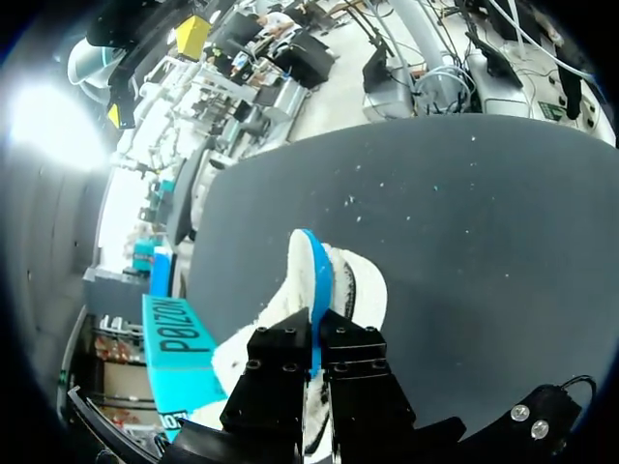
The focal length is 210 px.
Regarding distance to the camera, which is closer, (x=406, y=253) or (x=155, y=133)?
(x=406, y=253)

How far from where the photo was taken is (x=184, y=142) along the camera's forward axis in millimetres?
3156

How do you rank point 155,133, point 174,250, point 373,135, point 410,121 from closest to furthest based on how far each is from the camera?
point 410,121 < point 373,135 < point 174,250 < point 155,133

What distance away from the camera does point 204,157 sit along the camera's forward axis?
102.9 centimetres

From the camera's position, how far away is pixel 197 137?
321.8cm

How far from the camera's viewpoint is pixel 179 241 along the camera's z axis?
1013mm

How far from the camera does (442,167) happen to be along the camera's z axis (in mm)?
147

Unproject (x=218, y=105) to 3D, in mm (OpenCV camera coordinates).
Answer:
(-1785, -2415, 2856)

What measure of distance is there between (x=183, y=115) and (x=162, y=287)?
3.026 m

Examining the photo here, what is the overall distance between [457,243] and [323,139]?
0.217m

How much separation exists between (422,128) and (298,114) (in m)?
1.925

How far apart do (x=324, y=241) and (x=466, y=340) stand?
169mm

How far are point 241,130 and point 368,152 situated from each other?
3148 mm

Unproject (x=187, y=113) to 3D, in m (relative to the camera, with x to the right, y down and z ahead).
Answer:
(-2.211, -2.138, 2.516)

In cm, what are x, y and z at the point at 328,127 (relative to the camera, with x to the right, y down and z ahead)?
(9.7, -85.1, 141.0)

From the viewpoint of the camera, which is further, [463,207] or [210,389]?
[210,389]

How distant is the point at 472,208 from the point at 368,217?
0.098 m

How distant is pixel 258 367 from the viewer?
6.7 centimetres

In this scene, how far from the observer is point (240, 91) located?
1.541 meters

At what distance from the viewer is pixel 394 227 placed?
0.558 feet

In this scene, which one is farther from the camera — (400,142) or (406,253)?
(400,142)

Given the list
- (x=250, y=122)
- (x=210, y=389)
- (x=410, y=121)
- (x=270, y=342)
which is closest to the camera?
(x=270, y=342)

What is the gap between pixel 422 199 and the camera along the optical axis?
15.7cm
